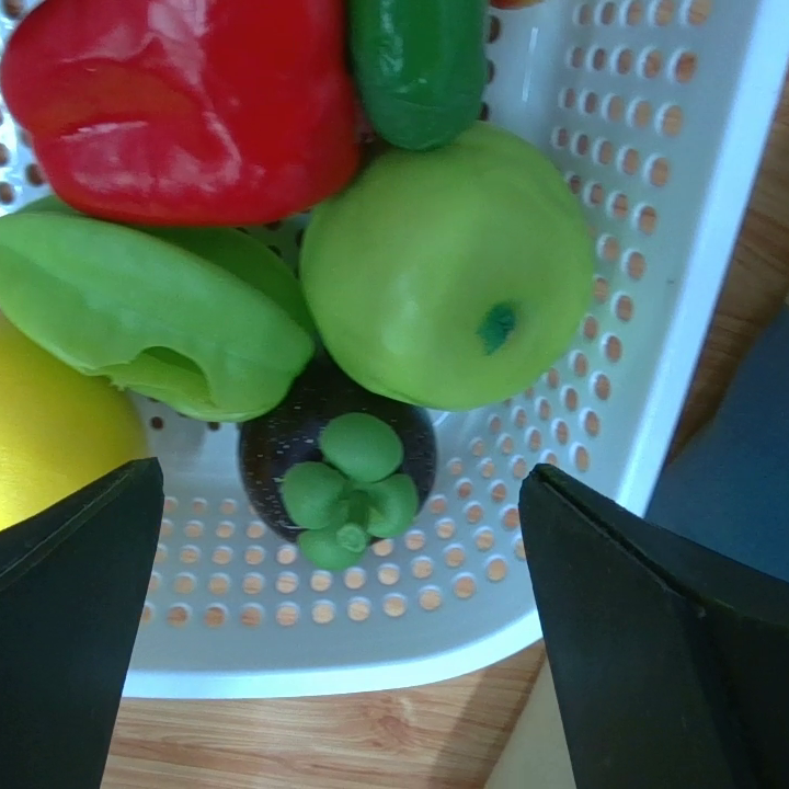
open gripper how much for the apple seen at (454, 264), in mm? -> Roughly 74mm
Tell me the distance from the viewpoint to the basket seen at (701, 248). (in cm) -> Roughly 15.8cm
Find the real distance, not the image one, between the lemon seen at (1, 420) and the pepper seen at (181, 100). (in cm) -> Roughly 10.2cm
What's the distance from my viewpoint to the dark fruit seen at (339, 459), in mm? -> Roughly 205mm
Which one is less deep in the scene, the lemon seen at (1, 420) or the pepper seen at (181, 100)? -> The pepper
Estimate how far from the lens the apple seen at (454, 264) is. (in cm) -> Roughly 16.6cm
